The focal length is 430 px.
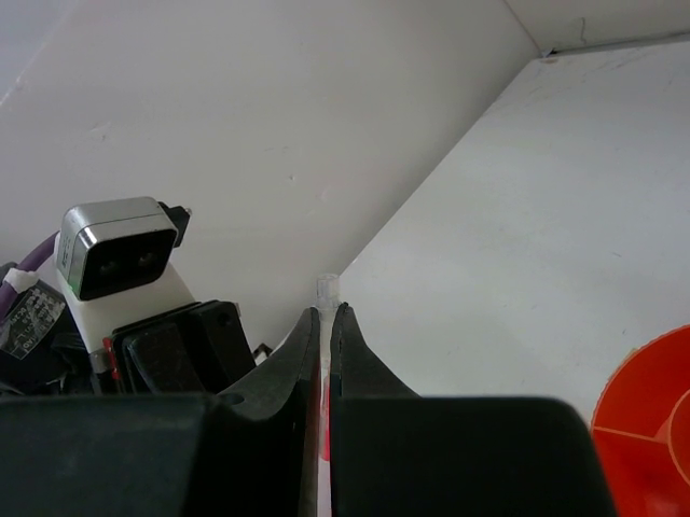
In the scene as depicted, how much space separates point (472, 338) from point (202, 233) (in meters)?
0.475

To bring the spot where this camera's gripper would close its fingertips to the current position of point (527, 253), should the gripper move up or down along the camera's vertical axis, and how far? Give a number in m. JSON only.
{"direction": "up", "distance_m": 0.028}

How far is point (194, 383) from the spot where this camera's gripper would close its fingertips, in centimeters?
8.9

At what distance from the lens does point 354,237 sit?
777 millimetres

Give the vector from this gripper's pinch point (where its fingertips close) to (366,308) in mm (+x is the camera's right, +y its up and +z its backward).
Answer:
(33, -50, -482)

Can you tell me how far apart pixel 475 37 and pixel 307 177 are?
364mm

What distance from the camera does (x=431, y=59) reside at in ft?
2.292

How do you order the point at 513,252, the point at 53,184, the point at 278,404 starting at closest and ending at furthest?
the point at 278,404 < the point at 513,252 < the point at 53,184

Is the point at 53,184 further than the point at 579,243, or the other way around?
the point at 53,184

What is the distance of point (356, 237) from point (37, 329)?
590 mm

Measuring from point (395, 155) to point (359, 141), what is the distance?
6.9 cm

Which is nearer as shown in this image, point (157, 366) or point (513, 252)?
point (157, 366)

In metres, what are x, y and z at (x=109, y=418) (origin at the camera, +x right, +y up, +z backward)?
(-0.018, -0.012, -0.033)

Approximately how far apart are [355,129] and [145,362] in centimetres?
59.6

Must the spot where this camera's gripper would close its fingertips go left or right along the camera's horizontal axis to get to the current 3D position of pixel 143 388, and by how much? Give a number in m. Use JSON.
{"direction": "left", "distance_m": 0.085}

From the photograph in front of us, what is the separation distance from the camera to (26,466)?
3.1 cm

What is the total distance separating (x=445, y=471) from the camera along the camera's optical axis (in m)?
0.030

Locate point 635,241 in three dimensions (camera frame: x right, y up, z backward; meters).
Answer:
(0.262, 0.018, -0.383)

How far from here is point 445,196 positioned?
0.657 metres

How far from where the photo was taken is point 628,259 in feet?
1.242

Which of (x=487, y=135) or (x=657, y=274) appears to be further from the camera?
(x=487, y=135)

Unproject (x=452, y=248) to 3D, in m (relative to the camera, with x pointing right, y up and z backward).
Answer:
(0.141, 0.018, -0.571)

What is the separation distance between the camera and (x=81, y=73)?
1.947ft

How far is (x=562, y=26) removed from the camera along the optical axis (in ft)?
2.129

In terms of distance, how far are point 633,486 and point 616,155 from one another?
1.157 ft

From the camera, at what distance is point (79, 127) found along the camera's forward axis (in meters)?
0.615

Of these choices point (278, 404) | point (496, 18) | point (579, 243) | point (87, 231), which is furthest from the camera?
point (496, 18)
